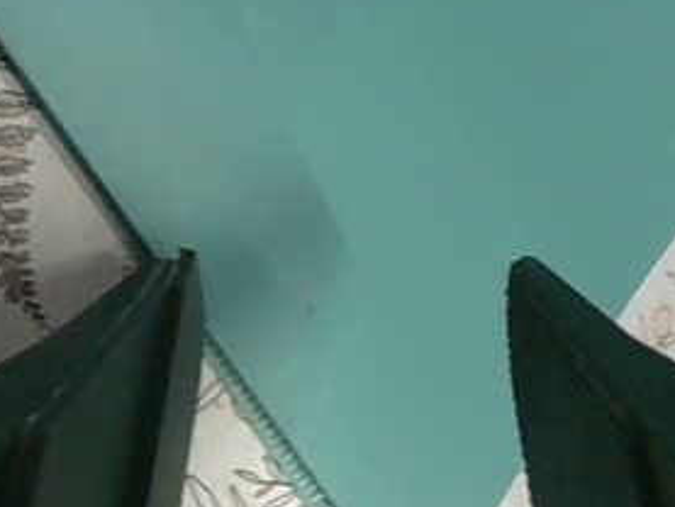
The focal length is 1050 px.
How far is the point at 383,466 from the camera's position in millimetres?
190

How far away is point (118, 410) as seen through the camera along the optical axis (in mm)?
106

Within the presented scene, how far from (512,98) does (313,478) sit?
8.2 cm

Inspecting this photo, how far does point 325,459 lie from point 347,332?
21 millimetres

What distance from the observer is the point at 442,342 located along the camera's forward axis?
0.645 ft

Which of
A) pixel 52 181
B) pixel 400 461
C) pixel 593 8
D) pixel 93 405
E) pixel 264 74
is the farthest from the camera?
pixel 593 8

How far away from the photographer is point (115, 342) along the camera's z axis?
0.355 feet

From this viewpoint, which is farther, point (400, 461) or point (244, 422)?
point (400, 461)

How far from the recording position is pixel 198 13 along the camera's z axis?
154mm

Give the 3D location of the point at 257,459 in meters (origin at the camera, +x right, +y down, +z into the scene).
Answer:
(-0.013, 0.032, 0.170)

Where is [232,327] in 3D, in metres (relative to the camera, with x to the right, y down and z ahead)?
(-0.016, 0.011, 0.164)

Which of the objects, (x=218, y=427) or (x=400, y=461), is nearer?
(x=218, y=427)

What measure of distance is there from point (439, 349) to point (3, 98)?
9.5cm

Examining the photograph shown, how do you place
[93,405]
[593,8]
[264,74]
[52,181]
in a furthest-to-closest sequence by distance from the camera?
[593,8]
[264,74]
[52,181]
[93,405]

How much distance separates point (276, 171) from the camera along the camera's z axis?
0.167 metres

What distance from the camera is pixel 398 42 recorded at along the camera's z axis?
182 mm

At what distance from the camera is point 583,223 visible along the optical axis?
8.84 inches

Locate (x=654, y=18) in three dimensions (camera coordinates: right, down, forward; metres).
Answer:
(0.074, -0.054, 0.237)

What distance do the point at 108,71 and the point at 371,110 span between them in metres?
0.051

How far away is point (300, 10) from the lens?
16.7 cm

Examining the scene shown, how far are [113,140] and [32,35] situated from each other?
18mm
